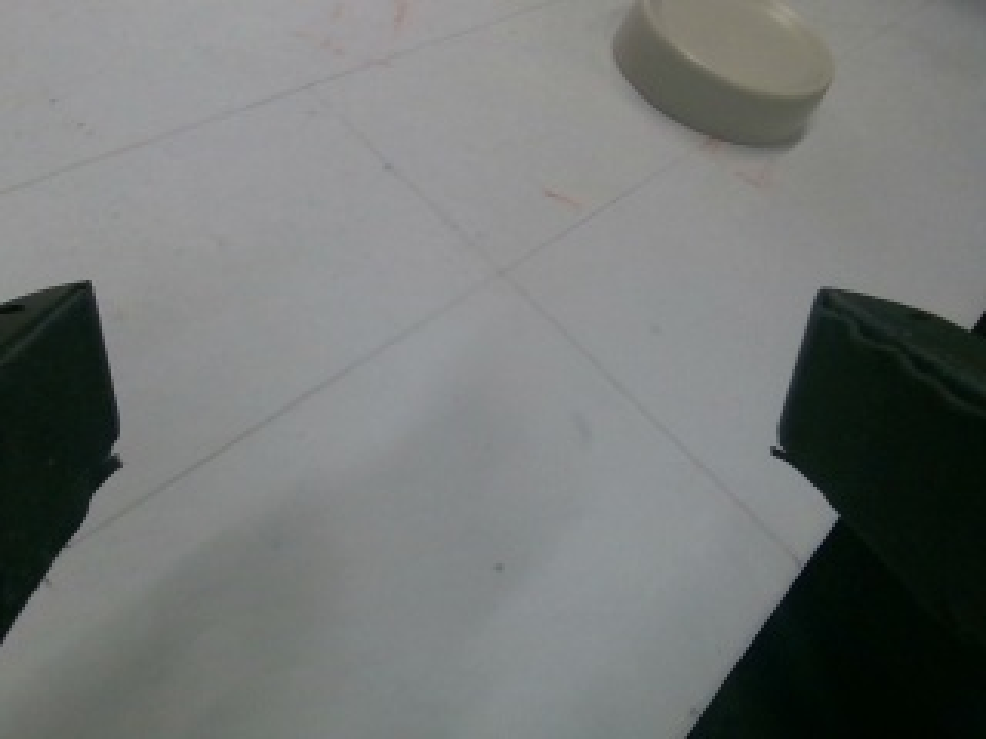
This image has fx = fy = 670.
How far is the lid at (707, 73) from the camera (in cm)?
26.2
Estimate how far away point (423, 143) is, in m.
0.215
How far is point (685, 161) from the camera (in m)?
0.241
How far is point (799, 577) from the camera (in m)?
0.161
